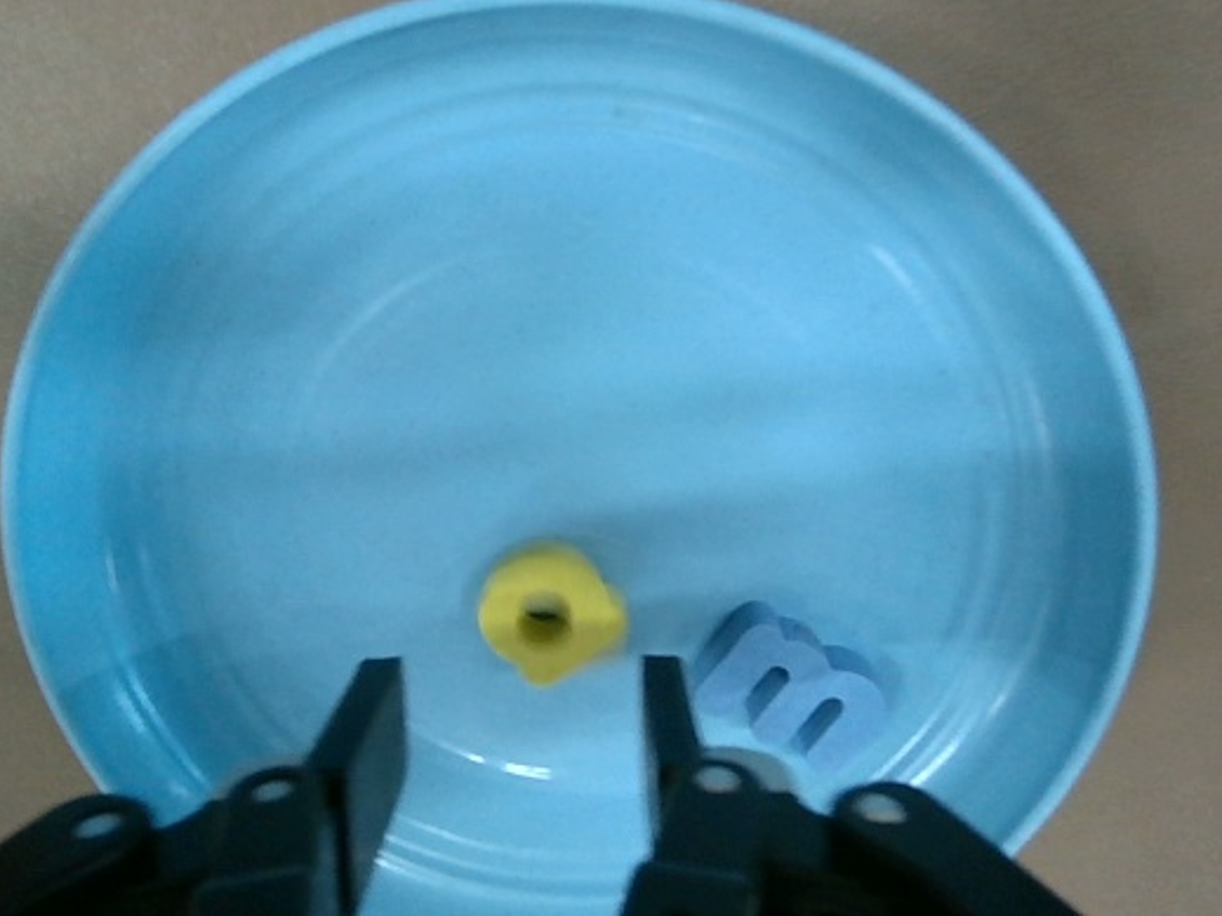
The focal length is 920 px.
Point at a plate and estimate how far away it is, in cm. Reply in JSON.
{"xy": [246, 328], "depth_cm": 15.6}
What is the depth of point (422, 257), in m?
0.156
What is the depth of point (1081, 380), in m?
0.148
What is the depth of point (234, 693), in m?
0.181
